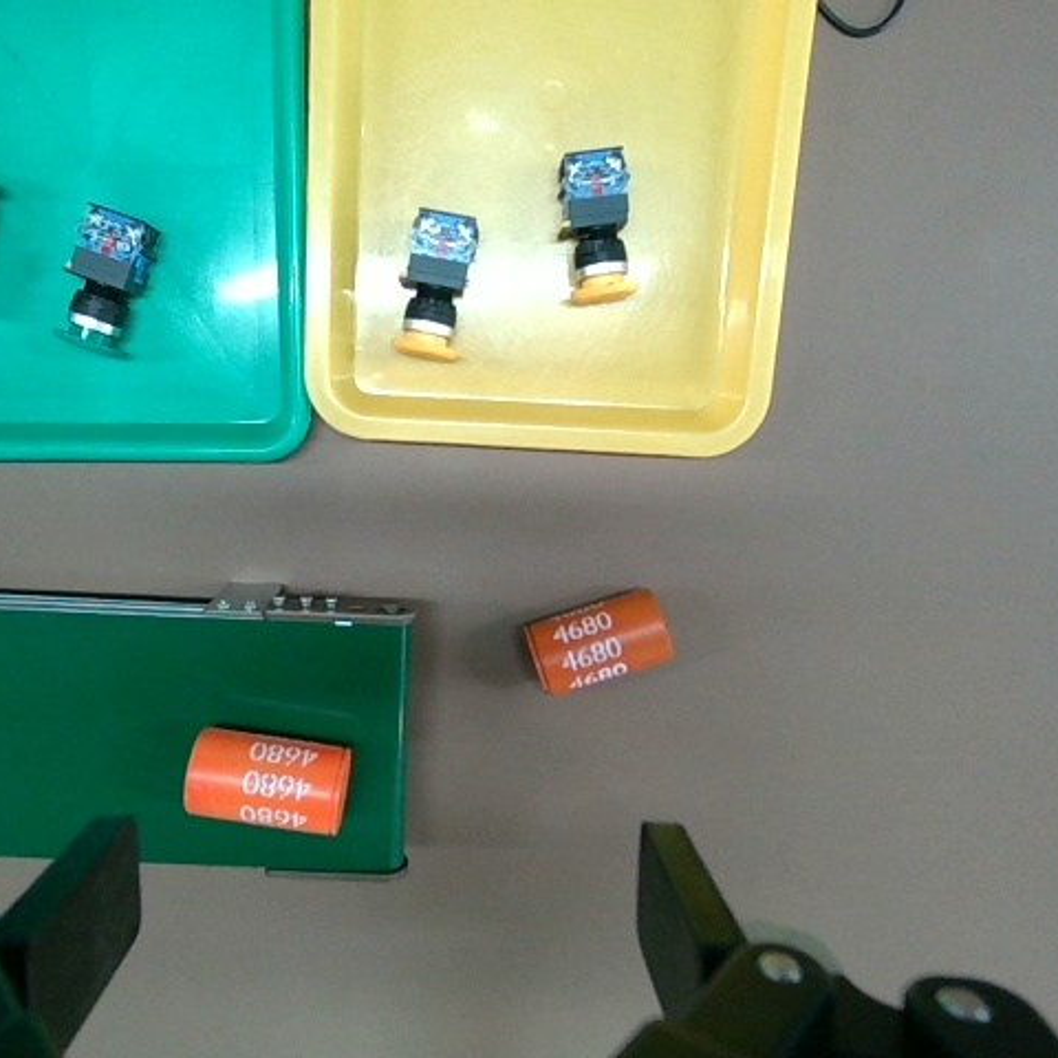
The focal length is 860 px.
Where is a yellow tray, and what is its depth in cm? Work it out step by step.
Position in the image: (455, 104)
Endpoints: (310, 220), (788, 228)
Span in pixels = √((788 - 310)² + (228 - 220)²) = 478 px
Real span ≈ 26.2 cm
Depth = focal length · real span / span in pixels = 860 · 26.2 / 478 = 47.1 cm
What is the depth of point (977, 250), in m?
0.493
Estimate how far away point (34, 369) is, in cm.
50.8
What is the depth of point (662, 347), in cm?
50.4
